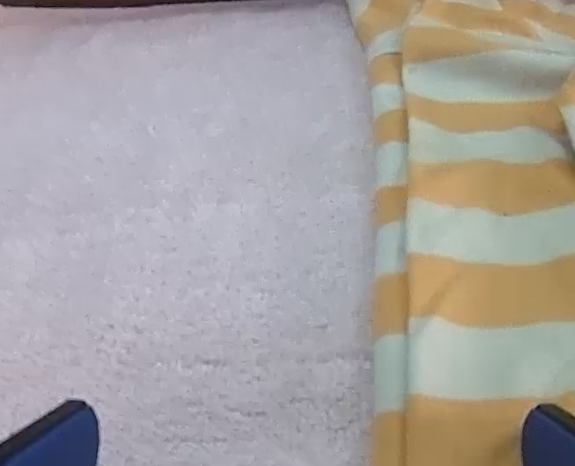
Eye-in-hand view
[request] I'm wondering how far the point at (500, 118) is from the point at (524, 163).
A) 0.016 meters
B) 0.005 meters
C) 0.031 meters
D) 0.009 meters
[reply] C
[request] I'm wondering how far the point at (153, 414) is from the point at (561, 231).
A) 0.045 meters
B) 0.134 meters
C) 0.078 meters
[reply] B
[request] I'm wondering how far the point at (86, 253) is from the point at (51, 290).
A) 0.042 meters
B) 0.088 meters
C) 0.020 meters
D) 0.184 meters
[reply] C
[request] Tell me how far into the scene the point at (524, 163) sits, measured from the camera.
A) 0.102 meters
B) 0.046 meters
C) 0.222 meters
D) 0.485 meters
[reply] C
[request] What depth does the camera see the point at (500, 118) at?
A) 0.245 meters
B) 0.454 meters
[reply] A
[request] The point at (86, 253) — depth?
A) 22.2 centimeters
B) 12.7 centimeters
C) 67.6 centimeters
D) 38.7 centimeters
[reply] A
